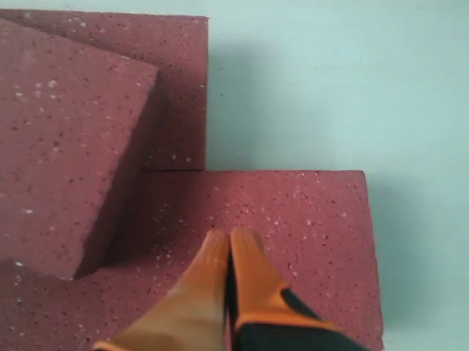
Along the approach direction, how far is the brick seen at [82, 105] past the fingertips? 8.4 cm
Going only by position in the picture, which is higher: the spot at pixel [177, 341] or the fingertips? the fingertips
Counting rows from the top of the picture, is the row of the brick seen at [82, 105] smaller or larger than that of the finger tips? smaller
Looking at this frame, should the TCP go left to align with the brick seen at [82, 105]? yes
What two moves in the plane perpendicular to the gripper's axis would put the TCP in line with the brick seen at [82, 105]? left by 7.6 cm and up by 3.3 cm
